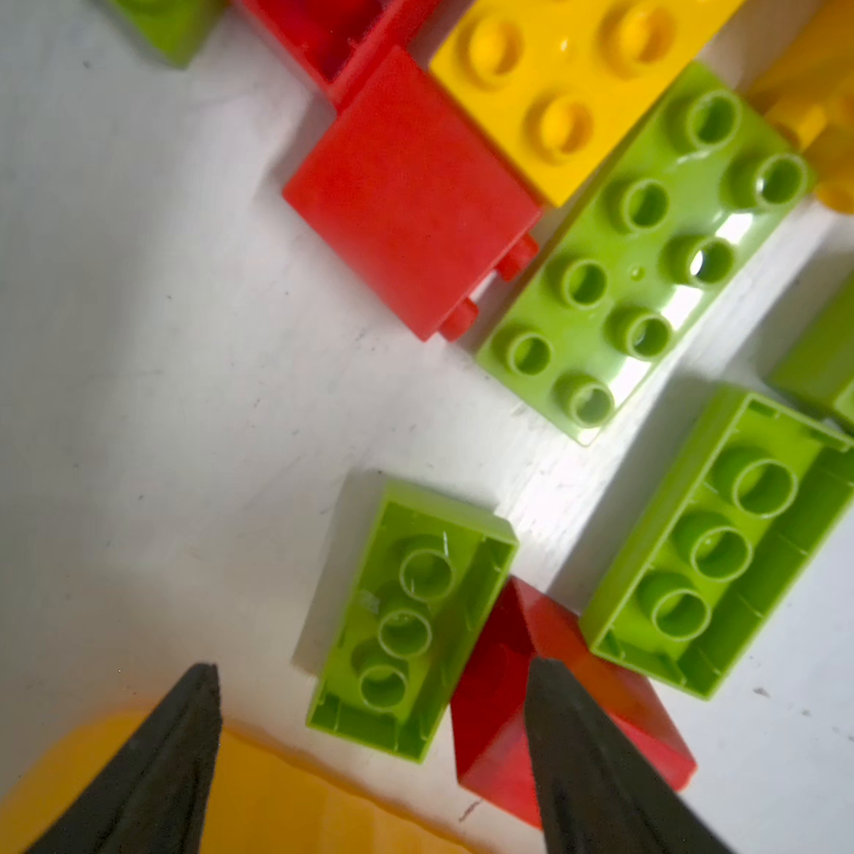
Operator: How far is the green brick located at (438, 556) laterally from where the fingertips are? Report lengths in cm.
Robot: right by 1.5 cm
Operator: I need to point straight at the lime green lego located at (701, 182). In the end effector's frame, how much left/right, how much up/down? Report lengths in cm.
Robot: right by 6.2 cm; up by 8.2 cm
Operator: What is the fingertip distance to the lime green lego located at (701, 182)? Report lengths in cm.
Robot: 10.9 cm
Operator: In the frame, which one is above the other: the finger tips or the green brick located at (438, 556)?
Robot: the green brick located at (438, 556)
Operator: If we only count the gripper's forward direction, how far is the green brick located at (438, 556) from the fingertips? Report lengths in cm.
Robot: 2.8 cm
